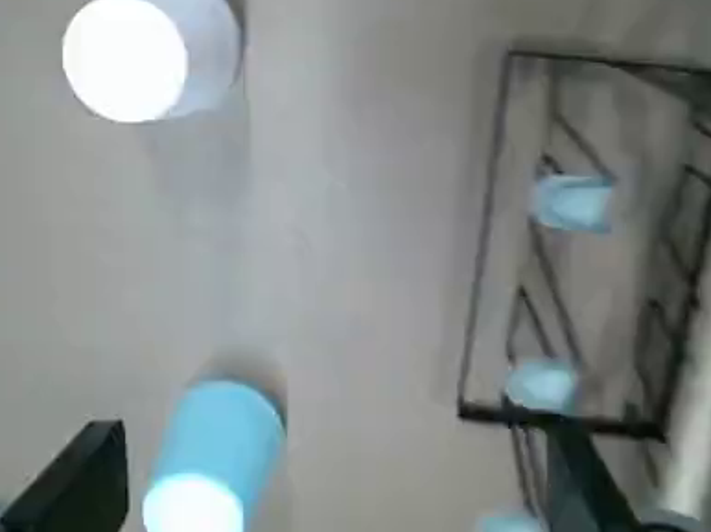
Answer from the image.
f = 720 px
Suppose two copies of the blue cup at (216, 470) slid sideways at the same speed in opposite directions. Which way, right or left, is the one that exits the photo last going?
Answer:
right
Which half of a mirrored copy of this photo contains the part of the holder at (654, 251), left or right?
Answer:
left
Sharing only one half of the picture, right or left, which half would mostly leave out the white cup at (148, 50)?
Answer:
right
